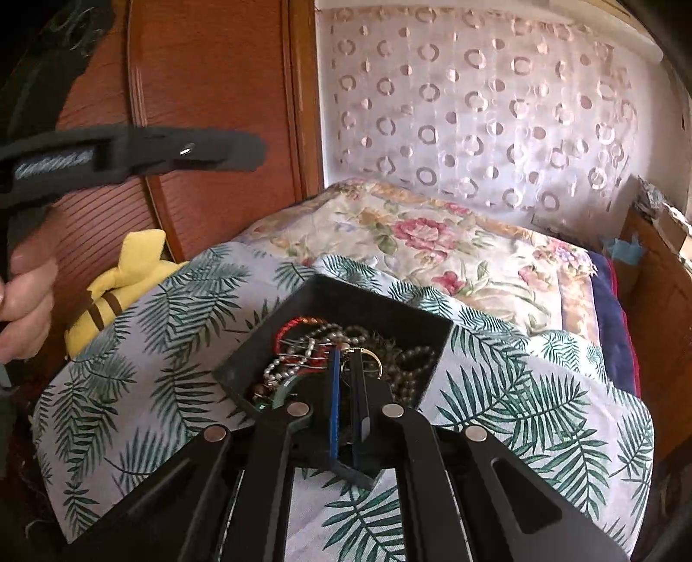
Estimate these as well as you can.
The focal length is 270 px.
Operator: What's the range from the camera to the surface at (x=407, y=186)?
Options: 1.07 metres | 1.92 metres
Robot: 1.92 metres
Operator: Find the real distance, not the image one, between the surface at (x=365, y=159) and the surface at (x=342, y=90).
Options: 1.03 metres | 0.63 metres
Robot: 0.63 metres
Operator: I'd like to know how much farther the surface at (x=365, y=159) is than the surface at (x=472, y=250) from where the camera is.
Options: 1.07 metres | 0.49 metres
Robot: 1.07 metres
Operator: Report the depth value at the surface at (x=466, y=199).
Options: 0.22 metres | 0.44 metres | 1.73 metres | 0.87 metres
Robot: 1.73 metres
